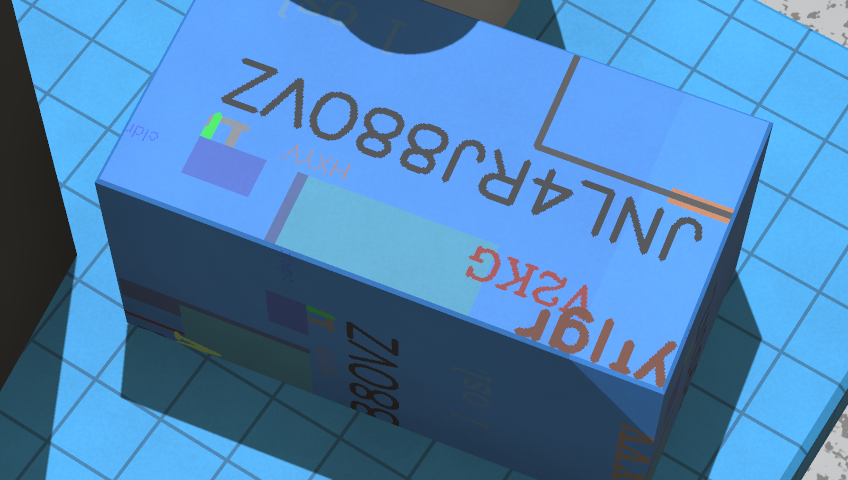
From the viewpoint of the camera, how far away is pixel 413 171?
0.523 metres

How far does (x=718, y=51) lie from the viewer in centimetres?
61.8

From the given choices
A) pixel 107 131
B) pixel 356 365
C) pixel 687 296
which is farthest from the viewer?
pixel 107 131

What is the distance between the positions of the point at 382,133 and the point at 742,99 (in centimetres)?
12.2

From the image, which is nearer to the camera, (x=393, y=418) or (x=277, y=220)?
(x=277, y=220)

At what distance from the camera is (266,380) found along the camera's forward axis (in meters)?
0.576

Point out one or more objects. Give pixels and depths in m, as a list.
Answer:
- box [433, 224]: 0.517 m

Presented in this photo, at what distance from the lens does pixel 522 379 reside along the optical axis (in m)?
0.521

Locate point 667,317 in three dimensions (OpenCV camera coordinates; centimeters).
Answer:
(5.0, 1.6, 50.7)

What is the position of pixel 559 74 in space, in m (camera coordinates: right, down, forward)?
(0.029, -0.035, 0.534)

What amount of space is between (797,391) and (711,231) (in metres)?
0.075

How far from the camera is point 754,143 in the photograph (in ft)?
1.727

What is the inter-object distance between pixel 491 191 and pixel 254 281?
2.17 inches

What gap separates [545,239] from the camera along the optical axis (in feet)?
1.691

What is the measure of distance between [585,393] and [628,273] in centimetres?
2.6

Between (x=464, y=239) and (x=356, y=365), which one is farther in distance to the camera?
(x=356, y=365)

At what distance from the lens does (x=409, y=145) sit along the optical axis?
526mm

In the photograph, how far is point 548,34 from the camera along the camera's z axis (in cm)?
62.0
